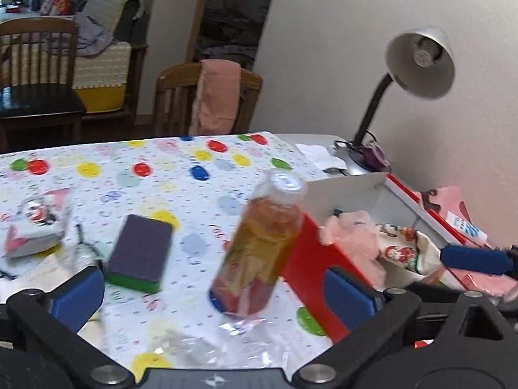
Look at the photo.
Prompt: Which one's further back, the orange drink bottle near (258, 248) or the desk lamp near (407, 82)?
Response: desk lamp

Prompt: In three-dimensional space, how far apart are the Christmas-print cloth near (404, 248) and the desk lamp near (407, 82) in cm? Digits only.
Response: 32.1

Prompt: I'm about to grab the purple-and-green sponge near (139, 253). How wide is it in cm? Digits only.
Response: 6.8

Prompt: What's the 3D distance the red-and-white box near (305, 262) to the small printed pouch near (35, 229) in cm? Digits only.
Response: 33.9

